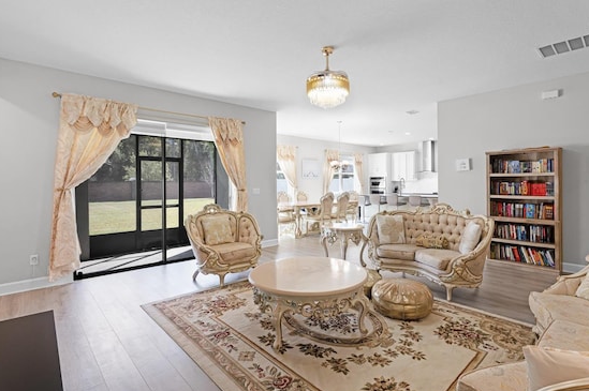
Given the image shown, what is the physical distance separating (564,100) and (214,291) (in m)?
5.60

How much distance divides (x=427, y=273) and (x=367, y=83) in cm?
285

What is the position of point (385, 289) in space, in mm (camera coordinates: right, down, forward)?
(883, 902, 2845)

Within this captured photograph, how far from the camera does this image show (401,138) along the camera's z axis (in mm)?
9719

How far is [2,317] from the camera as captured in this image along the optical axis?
3.13 meters

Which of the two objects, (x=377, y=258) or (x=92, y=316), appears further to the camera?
(x=377, y=258)

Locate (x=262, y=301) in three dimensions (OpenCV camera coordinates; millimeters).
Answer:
(-266, 899, 2587)

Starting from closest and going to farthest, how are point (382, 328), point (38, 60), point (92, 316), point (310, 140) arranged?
point (382, 328) → point (92, 316) → point (38, 60) → point (310, 140)

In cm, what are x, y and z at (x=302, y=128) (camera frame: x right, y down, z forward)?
(22, -185, 802)

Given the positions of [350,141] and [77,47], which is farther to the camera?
[350,141]

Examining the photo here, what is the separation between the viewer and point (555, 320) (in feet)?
6.03

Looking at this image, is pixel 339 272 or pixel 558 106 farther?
pixel 558 106

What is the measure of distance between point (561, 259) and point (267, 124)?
5.45 m

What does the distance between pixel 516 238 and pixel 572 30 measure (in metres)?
2.97

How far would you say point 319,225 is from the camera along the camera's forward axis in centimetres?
785

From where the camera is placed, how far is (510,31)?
2851 millimetres

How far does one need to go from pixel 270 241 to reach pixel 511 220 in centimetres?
432

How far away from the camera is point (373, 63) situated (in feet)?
12.2

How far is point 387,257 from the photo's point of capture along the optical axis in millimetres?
3839

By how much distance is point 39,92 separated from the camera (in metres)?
3.97

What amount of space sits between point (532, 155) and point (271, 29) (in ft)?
14.7

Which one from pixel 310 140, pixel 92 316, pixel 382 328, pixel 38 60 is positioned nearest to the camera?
pixel 382 328

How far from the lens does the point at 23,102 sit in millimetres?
3883
